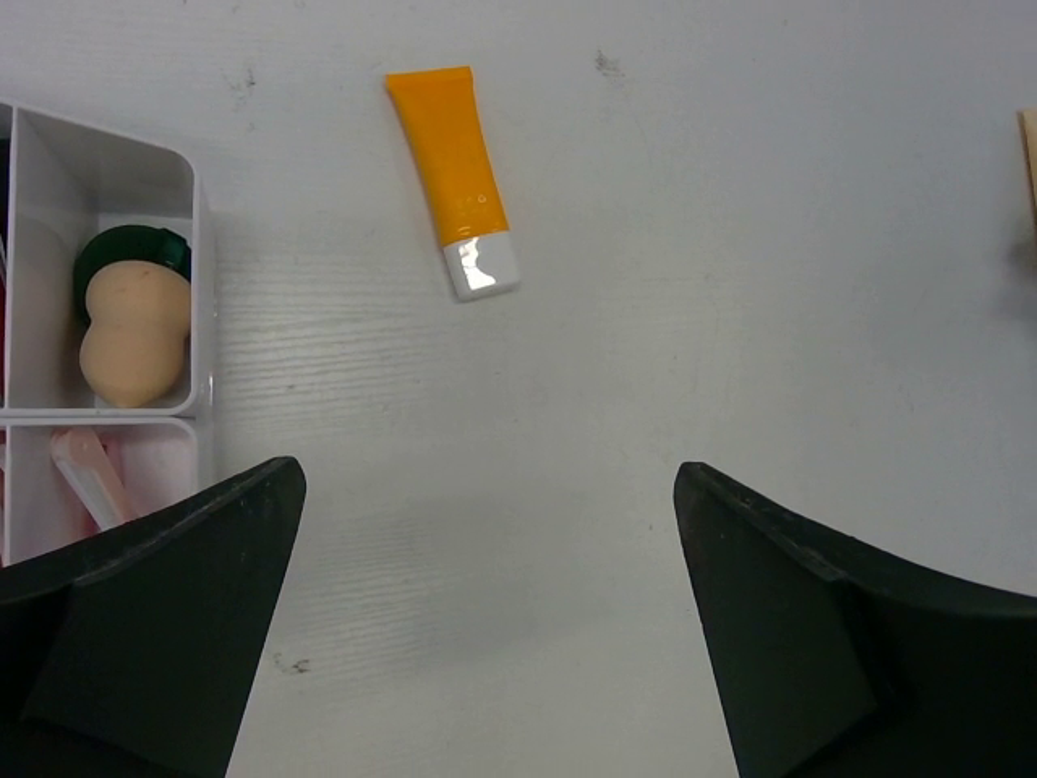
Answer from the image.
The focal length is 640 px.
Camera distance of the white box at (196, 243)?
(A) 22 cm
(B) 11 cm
A
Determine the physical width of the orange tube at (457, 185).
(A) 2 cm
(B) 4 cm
B
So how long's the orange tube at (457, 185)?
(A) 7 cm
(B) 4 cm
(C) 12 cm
C
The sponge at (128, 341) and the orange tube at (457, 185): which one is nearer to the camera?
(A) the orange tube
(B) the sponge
B
